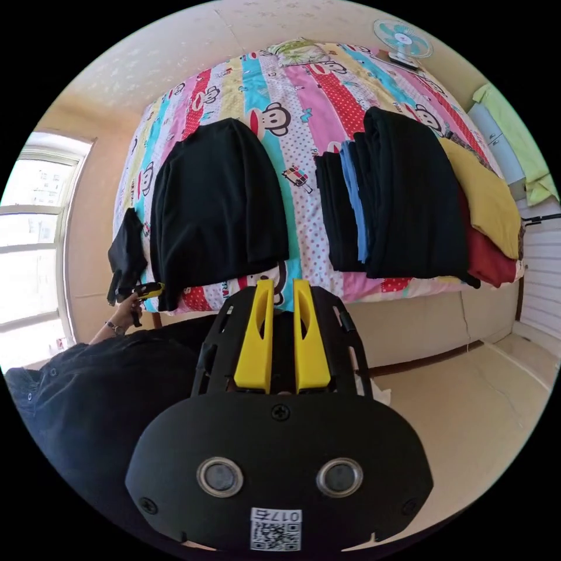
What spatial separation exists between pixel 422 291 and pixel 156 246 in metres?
0.904

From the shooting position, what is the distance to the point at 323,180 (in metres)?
0.319

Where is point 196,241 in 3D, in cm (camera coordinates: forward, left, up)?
(44.3, 25.3, 13.6)

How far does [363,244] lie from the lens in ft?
1.020

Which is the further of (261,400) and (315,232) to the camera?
(315,232)

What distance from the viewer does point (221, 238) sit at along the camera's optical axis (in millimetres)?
428

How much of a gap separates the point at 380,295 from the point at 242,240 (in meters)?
0.390

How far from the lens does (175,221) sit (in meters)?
0.456

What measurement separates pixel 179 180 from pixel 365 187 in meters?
0.593

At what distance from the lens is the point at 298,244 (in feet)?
1.303

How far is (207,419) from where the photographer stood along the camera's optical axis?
4.1 centimetres

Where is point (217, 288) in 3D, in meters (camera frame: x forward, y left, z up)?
(0.460, 0.187, -0.005)

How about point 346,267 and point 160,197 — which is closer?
point 346,267

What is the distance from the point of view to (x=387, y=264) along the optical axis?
9.88 inches

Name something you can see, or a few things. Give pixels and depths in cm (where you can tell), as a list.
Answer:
- striped cartoon-monkey bedsheet [304,99]
- bed [374,292]: 37.5 cm

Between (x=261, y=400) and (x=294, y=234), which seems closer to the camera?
(x=261, y=400)

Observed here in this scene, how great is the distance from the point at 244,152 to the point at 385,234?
0.439m

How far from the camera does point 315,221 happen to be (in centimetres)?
38.5
